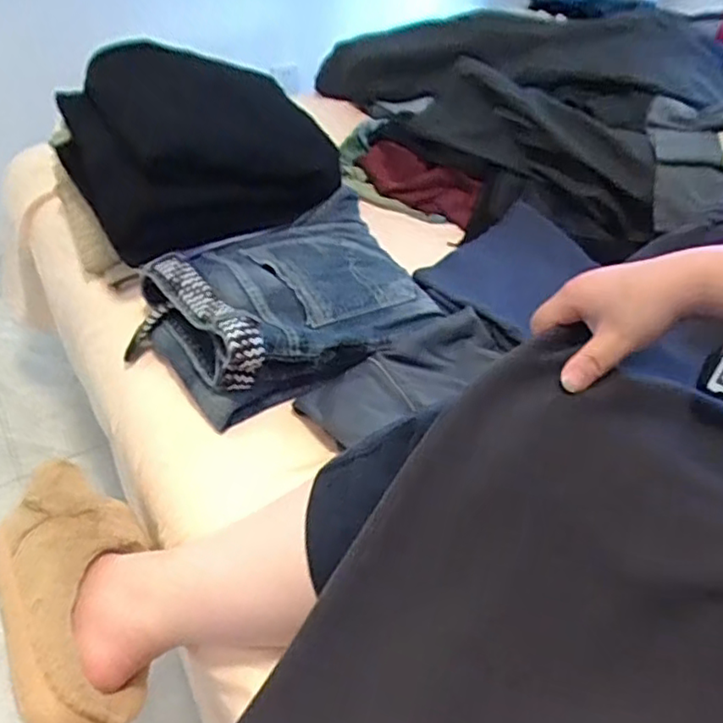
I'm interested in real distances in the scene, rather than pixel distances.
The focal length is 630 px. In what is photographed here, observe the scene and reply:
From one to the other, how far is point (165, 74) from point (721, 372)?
822 millimetres

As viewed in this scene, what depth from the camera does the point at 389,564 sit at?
1.331ft

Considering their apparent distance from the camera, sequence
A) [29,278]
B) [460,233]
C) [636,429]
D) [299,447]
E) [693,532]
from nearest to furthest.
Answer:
[693,532] → [636,429] → [299,447] → [460,233] → [29,278]

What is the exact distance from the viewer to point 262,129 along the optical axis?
2.888ft

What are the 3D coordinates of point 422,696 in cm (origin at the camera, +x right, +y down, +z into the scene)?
(3.5, 19.1, 36.0)

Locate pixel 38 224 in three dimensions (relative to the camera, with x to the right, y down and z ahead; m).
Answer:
(-0.507, -0.214, 0.989)

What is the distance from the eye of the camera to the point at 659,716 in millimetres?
333

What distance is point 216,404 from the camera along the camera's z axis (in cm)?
66.9

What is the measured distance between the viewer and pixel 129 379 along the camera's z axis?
2.454 feet

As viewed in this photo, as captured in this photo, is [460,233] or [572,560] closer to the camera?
[572,560]

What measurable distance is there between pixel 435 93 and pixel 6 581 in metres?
0.896

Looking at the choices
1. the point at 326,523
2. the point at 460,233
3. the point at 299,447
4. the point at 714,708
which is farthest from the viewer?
the point at 460,233

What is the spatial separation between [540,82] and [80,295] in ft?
2.764

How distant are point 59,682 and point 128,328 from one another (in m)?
0.405

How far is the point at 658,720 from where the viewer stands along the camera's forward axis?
33.2 centimetres

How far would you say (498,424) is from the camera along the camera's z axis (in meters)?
0.432

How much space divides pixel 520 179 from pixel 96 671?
840mm

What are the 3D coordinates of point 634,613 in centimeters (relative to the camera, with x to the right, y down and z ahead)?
(15.4, 14.2, 35.5)

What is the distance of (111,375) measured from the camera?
0.765m

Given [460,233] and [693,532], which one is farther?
[460,233]

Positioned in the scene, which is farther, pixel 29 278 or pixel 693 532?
pixel 29 278

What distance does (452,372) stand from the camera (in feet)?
2.393

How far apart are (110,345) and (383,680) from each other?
1.846 ft
